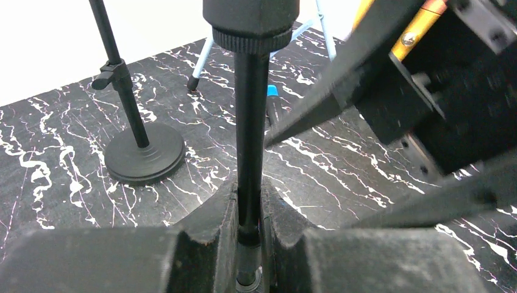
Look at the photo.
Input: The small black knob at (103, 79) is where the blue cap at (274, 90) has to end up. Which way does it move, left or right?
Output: Left.
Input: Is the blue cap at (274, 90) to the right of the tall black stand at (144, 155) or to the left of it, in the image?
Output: Right.
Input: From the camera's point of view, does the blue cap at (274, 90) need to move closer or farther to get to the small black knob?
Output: Closer.
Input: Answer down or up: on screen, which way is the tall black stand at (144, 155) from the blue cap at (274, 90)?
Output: Down.
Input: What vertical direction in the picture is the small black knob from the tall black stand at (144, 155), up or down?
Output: Up.
